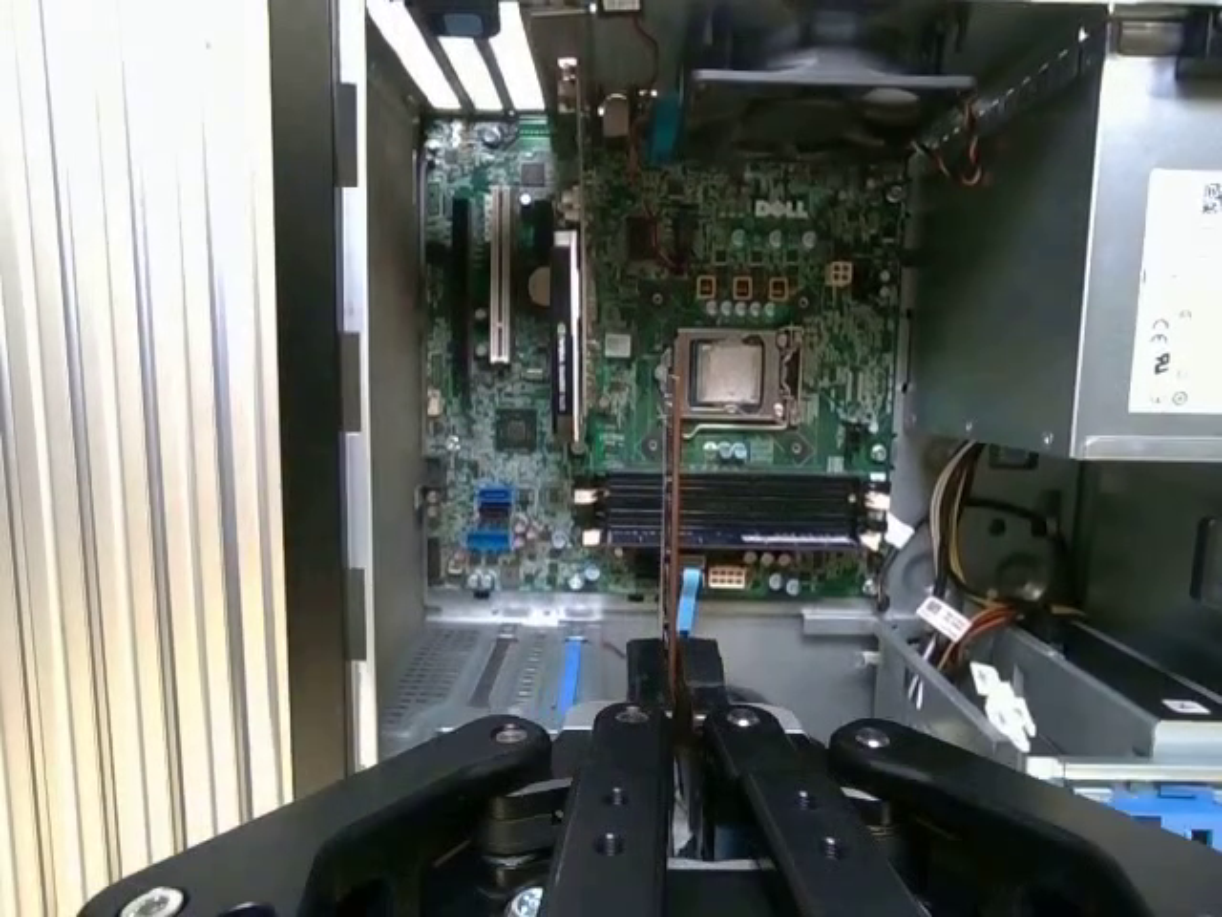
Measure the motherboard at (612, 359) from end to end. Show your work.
Real size ≈ 24.2 cm
Edge pixels: (427, 355), (895, 366)
Apparent size = √((895 − 427)² + (366 − 355)²) = 468 px
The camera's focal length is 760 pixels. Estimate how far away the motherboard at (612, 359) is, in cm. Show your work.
Distance = focal length × real size ÷ apparent size = 760 × 24.2 ÷ 468 = 39.3 cm
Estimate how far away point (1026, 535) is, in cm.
41.0
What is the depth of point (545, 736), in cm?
11.3
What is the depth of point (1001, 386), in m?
0.300
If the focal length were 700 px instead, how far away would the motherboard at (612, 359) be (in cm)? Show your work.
Distance = focal length × real size ÷ apparent size = 700 × 24.2 ÷ 468 = 36.2 cm
